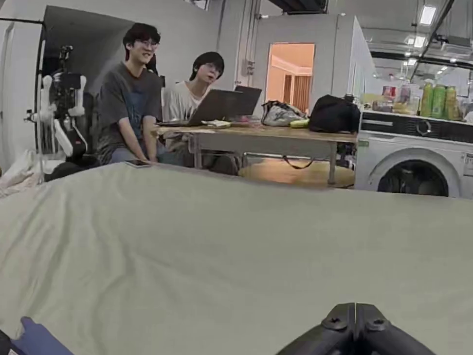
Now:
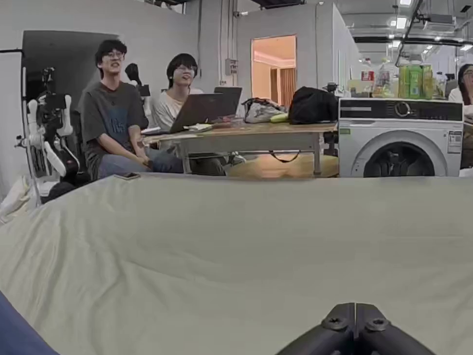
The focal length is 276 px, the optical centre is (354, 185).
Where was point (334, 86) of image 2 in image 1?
[351, 98]
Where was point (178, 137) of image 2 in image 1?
[194, 131]
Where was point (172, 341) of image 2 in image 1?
[189, 348]
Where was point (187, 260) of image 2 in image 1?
[204, 260]
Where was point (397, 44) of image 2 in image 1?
[412, 62]
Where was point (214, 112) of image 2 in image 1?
[233, 111]
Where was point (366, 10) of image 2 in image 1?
[385, 26]
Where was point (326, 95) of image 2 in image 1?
[349, 106]
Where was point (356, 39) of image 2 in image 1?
[373, 54]
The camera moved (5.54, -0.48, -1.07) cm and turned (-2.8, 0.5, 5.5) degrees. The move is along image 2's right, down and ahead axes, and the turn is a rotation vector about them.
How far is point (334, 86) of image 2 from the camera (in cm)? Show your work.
Same point in image 1: (351, 98)
Lens distortion: small
Corrected for the turn = (351, 98) rotated by (2.8, -0.5, -5.5) degrees = (339, 84)
Parallax in x = 339 - 334 = 5 px, too small to triangulate
Depth by eye ≈ 251.1 cm
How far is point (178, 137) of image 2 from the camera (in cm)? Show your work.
Same point in image 1: (194, 131)
Lens distortion: too large to triangulate
Depth by eye ≈ 103.7 cm
